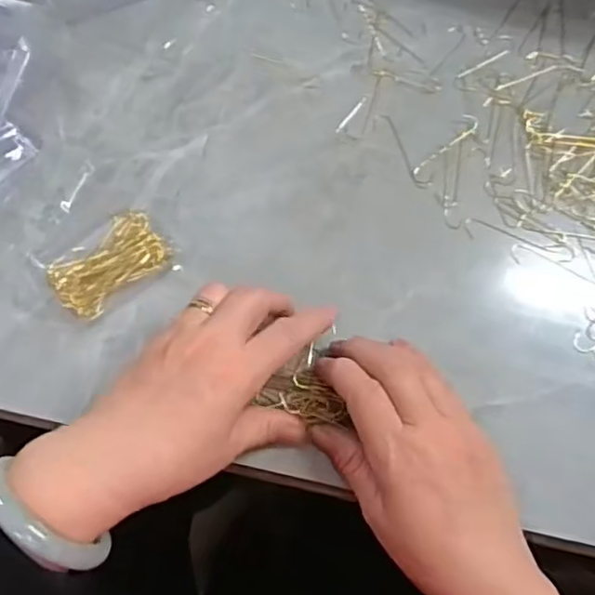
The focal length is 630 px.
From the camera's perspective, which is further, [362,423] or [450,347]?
[450,347]

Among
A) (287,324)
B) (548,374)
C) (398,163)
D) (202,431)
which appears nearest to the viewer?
(202,431)

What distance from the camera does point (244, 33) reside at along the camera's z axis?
18.21 inches

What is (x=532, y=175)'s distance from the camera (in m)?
0.427

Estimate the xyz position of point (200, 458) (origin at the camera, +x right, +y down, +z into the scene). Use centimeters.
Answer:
(-4.7, 7.7, 30.3)

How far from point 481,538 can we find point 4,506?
218mm

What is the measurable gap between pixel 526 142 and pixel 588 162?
1.68 inches

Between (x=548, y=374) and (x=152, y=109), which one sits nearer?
(x=548, y=374)

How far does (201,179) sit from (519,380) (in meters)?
0.239

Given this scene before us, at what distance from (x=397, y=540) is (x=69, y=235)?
0.268 meters

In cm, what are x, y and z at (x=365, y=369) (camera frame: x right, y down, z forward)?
(3.6, 3.8, 33.6)

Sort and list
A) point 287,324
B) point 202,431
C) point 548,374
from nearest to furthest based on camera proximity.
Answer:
point 202,431 → point 287,324 → point 548,374

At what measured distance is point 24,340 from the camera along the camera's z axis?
0.381 metres

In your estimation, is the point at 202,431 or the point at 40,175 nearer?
the point at 202,431

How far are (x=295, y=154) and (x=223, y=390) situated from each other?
0.192 meters

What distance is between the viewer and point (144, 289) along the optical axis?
389 mm

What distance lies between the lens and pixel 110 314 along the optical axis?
0.385 m

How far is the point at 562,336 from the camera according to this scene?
389mm

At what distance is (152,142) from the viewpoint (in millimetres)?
429

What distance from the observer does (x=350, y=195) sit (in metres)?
0.419

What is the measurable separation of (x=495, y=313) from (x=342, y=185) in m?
0.129

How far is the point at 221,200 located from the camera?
41.8 cm

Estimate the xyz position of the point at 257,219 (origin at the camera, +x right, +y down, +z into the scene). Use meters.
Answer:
(-0.026, -0.051, 0.414)
